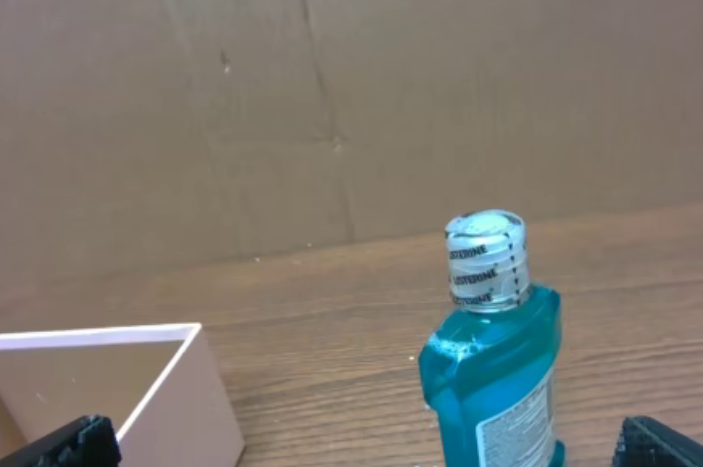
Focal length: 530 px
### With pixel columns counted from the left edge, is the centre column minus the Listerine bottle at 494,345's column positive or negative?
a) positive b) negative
b

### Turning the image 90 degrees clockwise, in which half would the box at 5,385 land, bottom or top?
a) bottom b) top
b

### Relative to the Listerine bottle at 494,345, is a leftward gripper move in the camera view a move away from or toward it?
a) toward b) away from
b

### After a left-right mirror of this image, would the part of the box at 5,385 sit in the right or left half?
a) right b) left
a

